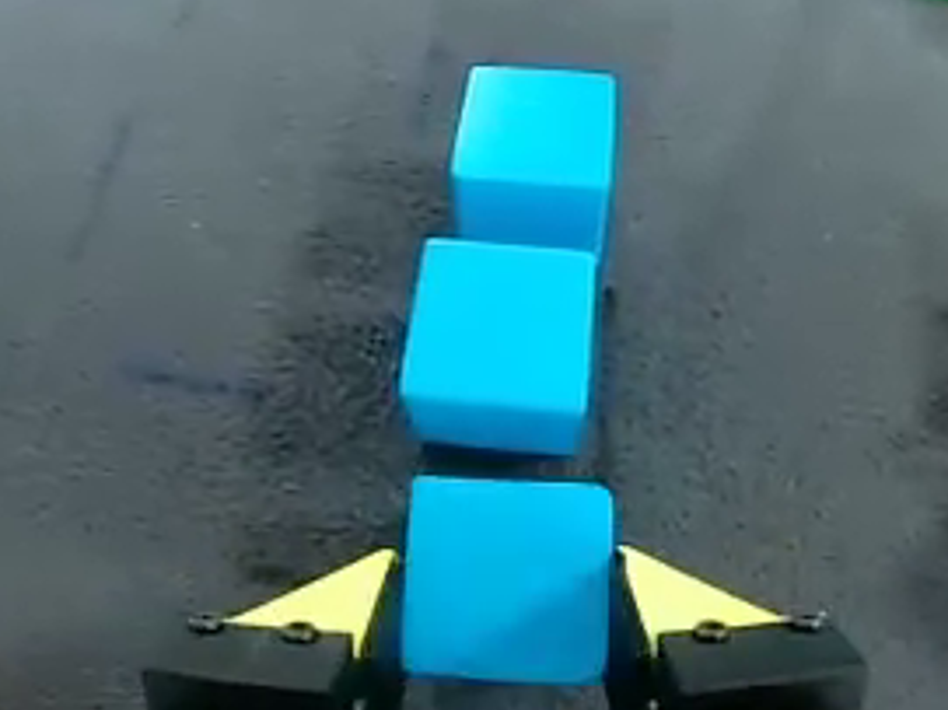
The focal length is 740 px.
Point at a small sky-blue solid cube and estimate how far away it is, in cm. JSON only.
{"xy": [505, 596], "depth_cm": 9.6}
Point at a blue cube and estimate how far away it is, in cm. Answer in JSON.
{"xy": [533, 141], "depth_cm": 14.0}
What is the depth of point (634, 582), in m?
0.09
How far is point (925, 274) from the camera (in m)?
0.16
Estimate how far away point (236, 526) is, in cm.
13.5
